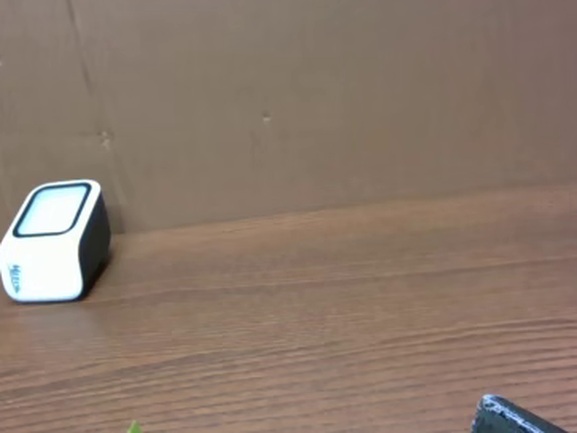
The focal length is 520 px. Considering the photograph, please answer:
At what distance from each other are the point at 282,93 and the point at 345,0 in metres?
0.113

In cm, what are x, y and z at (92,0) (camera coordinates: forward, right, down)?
(53.6, -21.0, -23.2)

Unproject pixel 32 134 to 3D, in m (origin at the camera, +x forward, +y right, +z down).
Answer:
(0.586, -0.307, -0.099)

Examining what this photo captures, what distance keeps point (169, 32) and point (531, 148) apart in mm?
430

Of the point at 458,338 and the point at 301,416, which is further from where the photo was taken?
the point at 458,338

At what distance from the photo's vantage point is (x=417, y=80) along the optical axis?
593 millimetres

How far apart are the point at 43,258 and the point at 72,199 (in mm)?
79

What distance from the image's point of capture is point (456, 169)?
63.7 centimetres

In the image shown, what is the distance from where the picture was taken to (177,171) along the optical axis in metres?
0.615

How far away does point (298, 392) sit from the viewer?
0.356 m

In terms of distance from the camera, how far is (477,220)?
572mm

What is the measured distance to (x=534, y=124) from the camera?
2.039 feet

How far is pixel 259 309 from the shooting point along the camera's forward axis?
1.484 feet

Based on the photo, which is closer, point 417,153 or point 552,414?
point 552,414

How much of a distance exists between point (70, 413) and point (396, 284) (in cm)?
29.1

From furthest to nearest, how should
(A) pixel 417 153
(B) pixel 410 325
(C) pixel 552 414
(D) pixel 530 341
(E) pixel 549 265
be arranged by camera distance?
(A) pixel 417 153 → (E) pixel 549 265 → (B) pixel 410 325 → (D) pixel 530 341 → (C) pixel 552 414

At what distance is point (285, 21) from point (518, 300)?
35.4 cm

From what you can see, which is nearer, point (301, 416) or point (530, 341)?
point (301, 416)

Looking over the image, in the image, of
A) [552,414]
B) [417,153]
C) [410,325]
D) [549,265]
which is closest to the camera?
[552,414]

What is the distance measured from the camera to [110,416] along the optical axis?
0.345m

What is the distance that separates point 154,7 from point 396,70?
27.0cm

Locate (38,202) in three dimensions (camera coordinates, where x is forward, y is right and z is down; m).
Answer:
(0.528, -0.270, -0.015)

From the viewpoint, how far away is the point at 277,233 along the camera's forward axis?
1.941ft
